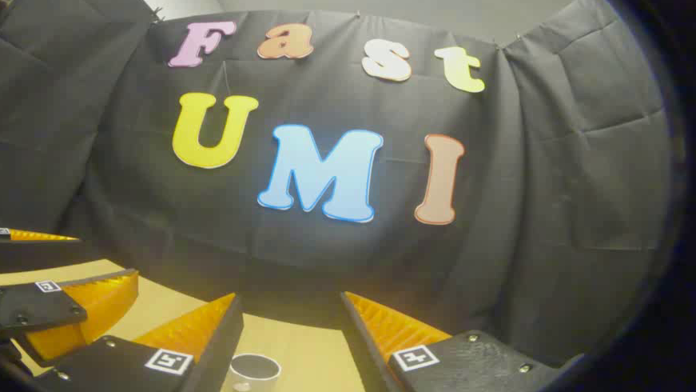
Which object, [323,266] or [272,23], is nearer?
[323,266]

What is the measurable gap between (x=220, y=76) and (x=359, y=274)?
0.95 m

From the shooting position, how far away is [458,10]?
4.872 ft

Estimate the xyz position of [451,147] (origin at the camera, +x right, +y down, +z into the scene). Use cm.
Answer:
(34.3, -16.7, 77.5)

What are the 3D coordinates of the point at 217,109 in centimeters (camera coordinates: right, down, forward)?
(-46.1, -35.7, 79.0)

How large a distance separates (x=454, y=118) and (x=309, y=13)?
2.828ft

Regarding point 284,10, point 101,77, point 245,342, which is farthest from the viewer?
point 284,10

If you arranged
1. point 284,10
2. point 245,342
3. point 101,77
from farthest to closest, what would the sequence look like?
point 284,10
point 101,77
point 245,342

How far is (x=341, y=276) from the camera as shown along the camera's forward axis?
0.71m

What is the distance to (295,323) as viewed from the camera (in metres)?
0.68

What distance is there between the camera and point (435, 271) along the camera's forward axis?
74.0cm

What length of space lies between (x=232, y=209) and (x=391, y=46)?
3.047ft

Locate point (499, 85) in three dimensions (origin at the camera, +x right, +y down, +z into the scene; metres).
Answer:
(0.681, -0.495, 0.853)

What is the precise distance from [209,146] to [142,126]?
338 mm

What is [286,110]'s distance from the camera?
0.80 metres

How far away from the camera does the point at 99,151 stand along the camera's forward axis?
2.176 ft

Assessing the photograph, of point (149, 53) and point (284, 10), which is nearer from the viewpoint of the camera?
point (149, 53)

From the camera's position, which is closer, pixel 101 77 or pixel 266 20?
pixel 101 77

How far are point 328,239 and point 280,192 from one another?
0.21 meters

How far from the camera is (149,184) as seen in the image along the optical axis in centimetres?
70.1

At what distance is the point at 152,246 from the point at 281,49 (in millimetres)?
1000

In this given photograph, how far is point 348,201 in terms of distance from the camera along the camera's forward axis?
0.75m

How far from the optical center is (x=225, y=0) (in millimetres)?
1488
